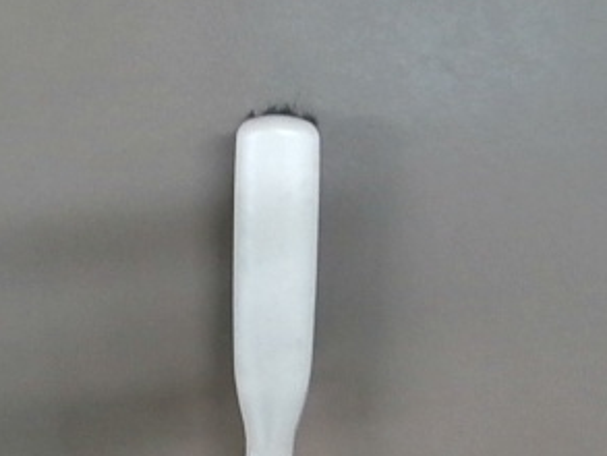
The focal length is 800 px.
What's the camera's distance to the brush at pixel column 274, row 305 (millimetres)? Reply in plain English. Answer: The distance between the camera and the brush at pixel column 274, row 305 comes out to 377mm.
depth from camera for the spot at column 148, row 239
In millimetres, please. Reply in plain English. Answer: The depth of the spot at column 148, row 239 is 423mm.
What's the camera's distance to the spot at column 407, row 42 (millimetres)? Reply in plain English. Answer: In camera coordinates, the spot at column 407, row 42 has a depth of 409mm.
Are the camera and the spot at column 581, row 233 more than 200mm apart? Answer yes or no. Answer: Yes
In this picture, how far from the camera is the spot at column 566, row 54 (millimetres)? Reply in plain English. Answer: The spot at column 566, row 54 appears at a camera distance of 409mm.
